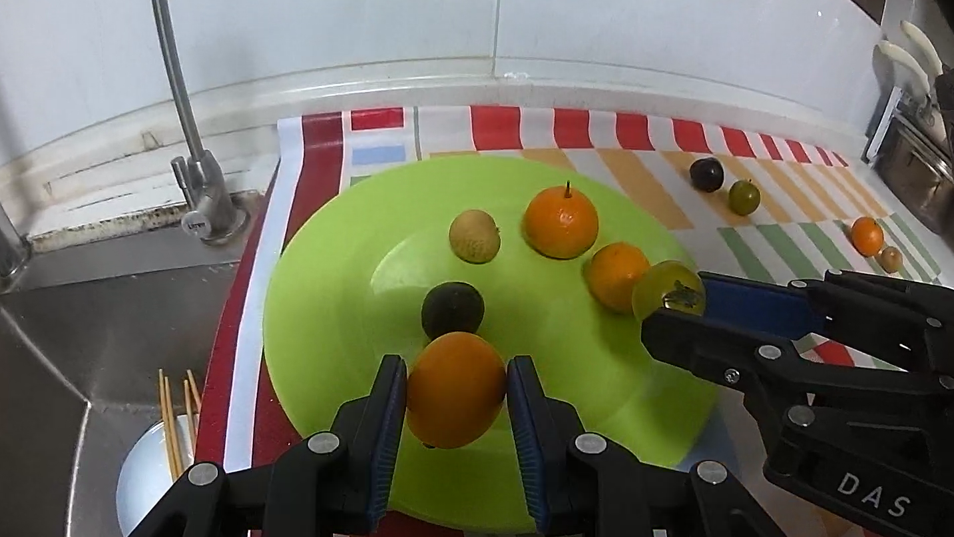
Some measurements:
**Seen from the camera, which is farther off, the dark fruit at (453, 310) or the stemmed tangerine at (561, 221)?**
The stemmed tangerine is further.

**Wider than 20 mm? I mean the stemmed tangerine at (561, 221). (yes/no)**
Yes.

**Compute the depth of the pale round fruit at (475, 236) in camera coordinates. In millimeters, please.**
Close to 204 mm.

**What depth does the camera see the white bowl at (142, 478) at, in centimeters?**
The camera is 13.7 cm from the white bowl at (142, 478).

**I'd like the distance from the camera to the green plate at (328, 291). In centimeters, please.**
I'd say 18.9 cm.

